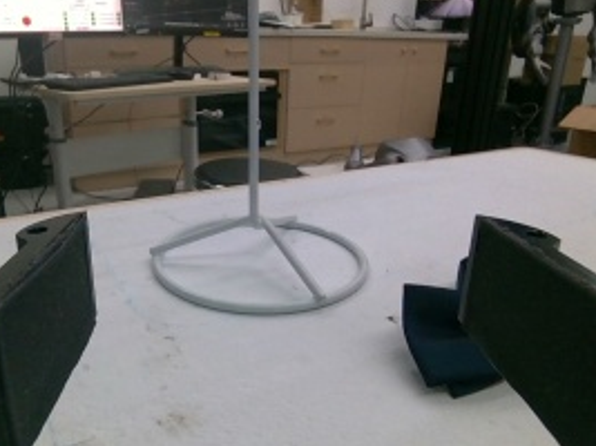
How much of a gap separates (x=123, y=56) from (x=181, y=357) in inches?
97.73

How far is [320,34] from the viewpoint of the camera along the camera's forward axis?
9.741ft

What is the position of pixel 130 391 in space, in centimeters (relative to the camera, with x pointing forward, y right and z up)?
(19.4, -7.0, -7.0)

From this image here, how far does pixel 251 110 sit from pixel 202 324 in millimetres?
126

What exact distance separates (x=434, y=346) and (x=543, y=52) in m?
3.727

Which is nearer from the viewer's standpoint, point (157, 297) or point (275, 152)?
point (157, 297)

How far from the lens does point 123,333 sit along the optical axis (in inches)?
9.14

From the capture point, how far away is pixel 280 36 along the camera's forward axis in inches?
112.12

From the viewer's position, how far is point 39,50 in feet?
5.080

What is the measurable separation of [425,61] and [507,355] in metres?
3.721

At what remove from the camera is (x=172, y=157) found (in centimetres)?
208.4

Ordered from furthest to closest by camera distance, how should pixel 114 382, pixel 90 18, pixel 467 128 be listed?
pixel 467 128 → pixel 90 18 → pixel 114 382

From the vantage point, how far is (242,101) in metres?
2.964

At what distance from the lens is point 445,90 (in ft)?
12.252

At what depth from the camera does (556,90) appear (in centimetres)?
336.9

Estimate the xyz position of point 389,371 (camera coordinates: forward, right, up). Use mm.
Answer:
(222, 39, -66)

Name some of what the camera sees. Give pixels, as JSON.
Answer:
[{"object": "bow tie", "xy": [436, 337]}]

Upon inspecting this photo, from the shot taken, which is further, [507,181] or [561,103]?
[561,103]
